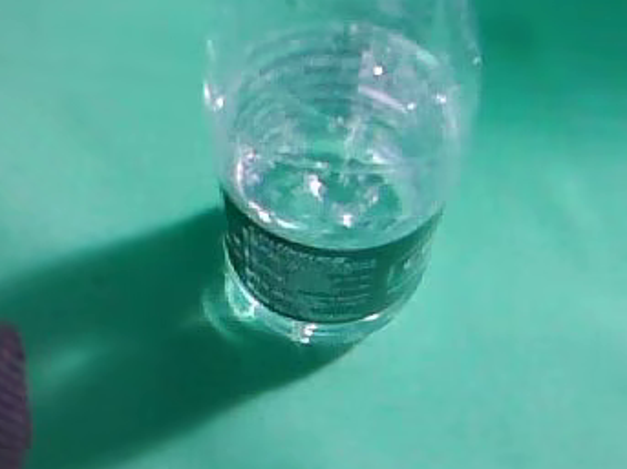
closer: the spot at (465, 265) or the spot at (262, 269): the spot at (262, 269)
distance from camera to the spot at (150, 294): 0.291 metres
the spot at (357, 174) distance from lens: 0.193 metres
larger camera distance the spot at (339, 358) or the spot at (616, 33): the spot at (616, 33)
the spot at (563, 72) depth value: 0.325 metres
the spot at (357, 174) distance from the spot at (563, 72): 0.163 metres
